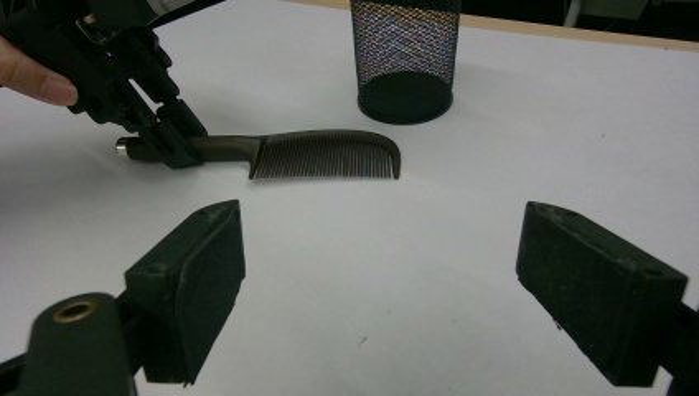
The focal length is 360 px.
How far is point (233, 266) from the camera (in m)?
0.089
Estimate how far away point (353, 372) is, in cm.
16.2
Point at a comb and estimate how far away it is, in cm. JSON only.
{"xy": [327, 152], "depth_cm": 27.1}
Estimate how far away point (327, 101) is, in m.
0.333
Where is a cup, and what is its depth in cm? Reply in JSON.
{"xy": [406, 28], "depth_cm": 23.8}
